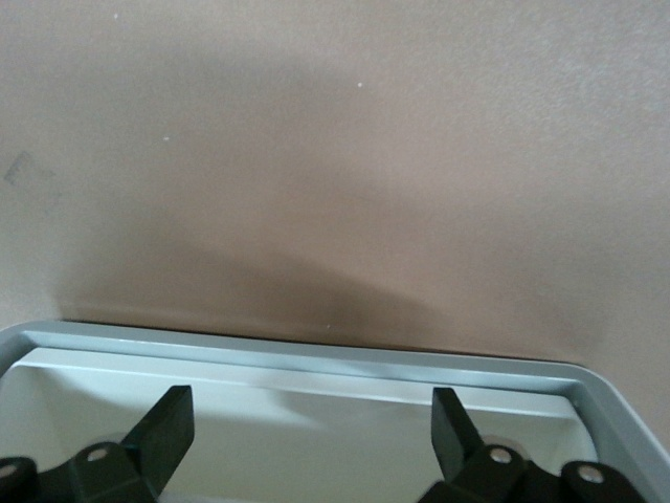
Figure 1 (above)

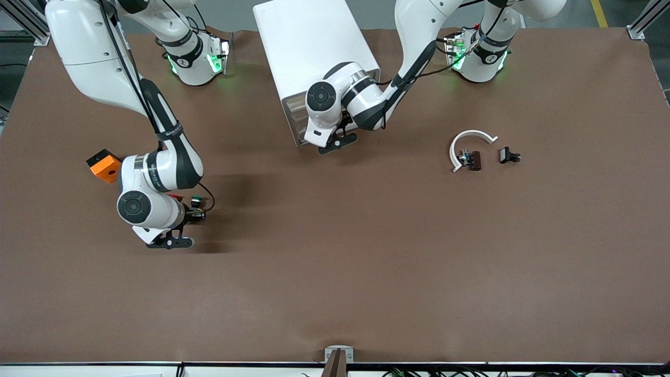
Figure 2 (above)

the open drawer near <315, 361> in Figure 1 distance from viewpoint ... 7.2 inches
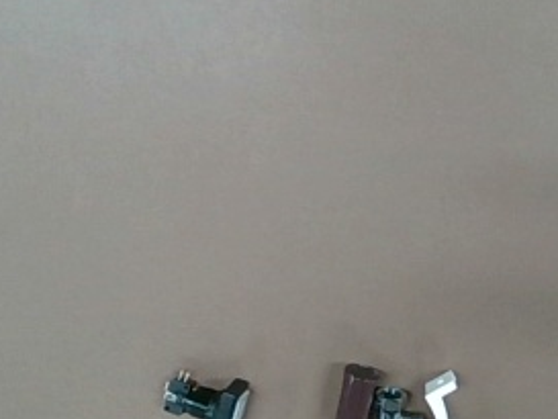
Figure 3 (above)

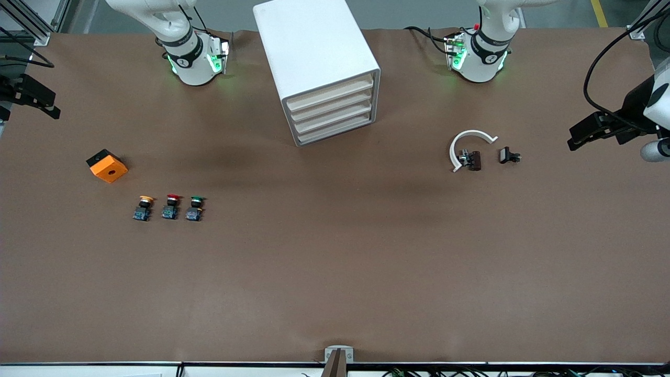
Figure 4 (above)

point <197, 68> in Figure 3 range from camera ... 24.2 inches
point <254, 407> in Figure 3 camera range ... 25.9 inches
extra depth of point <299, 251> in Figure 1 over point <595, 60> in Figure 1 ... 1.7 inches
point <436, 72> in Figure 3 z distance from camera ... 23.4 inches
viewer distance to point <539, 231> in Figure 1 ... 6.3 inches
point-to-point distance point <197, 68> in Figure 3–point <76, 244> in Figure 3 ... 6.8 inches
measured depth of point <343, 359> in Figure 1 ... 7.1 inches
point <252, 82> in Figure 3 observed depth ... 24.1 inches
